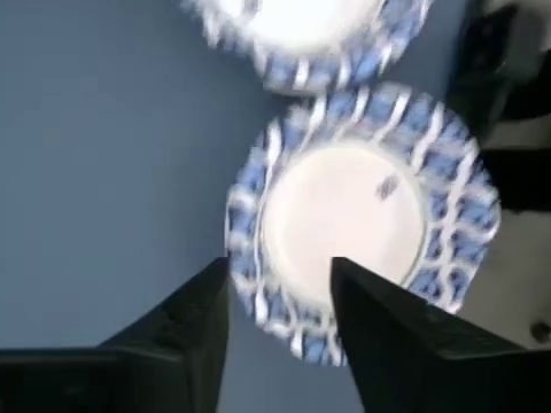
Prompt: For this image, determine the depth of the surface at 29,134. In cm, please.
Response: The range from the camera to the surface at 29,134 is 22.5 cm.

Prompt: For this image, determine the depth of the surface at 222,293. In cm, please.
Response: The range from the camera to the surface at 222,293 is 8.3 cm.

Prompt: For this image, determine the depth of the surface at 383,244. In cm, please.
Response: The range from the camera to the surface at 383,244 is 28.1 cm.

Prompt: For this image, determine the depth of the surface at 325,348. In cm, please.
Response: The range from the camera to the surface at 325,348 is 25.5 cm.

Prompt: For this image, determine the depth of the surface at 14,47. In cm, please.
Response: The range from the camera to the surface at 14,47 is 21.9 cm.

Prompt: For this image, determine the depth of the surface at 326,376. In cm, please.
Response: The range from the camera to the surface at 326,376 is 28.5 cm.

